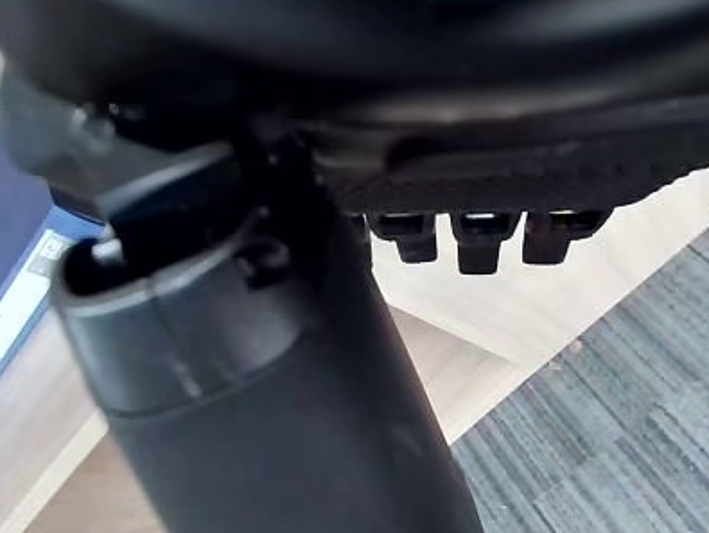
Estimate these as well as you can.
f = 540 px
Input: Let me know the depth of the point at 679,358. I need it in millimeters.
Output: 555 millimeters
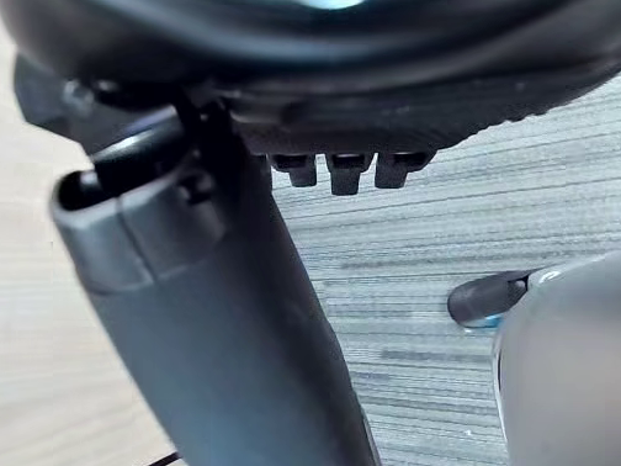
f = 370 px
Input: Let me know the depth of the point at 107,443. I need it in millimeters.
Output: 365 millimeters
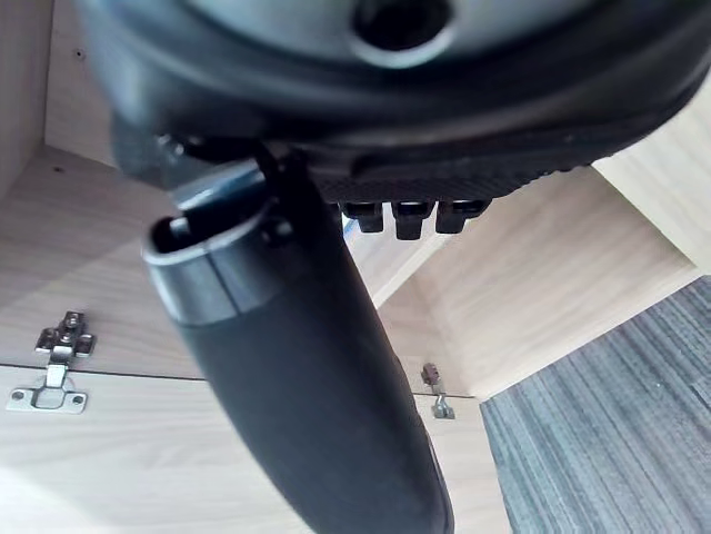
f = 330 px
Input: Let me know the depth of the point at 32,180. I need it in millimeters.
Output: 425 millimeters
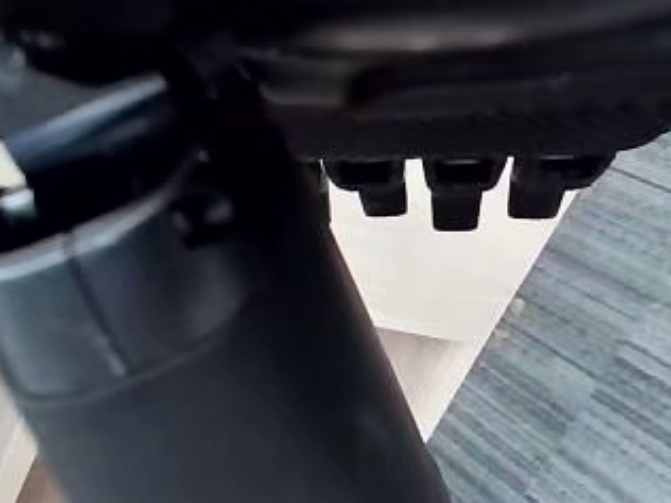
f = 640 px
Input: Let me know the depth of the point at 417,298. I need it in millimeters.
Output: 533 millimeters
